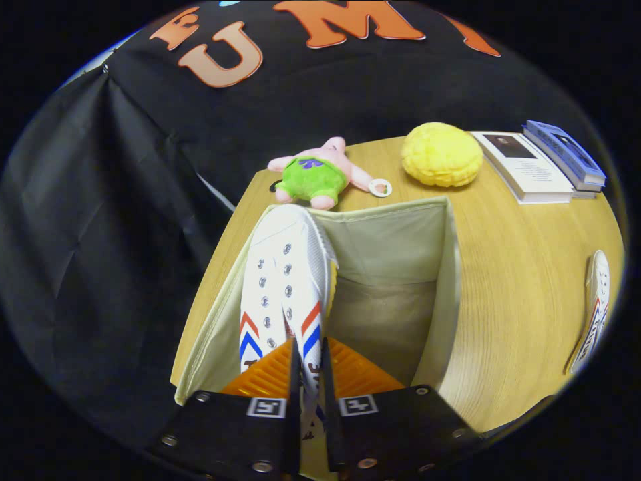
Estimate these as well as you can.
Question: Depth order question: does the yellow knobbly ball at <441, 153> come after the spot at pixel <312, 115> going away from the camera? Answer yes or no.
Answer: no

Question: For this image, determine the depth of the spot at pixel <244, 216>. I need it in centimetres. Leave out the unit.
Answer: 57.7

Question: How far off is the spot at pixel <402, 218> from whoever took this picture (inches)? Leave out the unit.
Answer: 7.4

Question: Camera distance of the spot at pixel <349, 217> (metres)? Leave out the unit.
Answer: 0.201

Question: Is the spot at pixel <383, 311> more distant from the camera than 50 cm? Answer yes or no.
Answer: no

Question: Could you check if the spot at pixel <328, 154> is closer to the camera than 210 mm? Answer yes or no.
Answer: no

